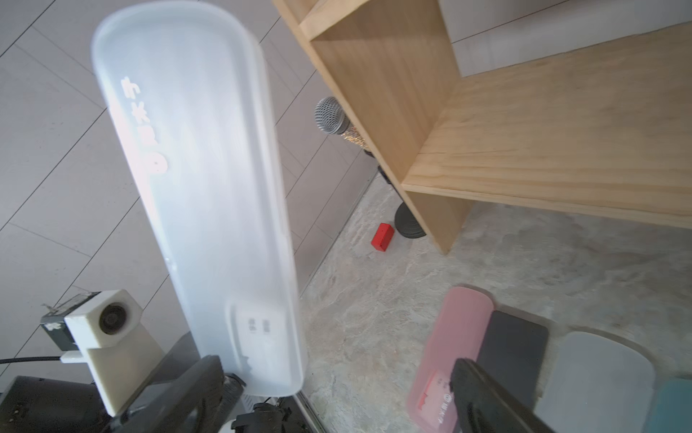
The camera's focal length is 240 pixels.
Q1. Quick one: is the frosted white pencil case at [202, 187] leftward of the tool tip? Yes or no?
A1. Yes

Q2. What advance is still needed to bring the fingertips level with the frosted white pencil case (mm)? Number only.
A2. 50

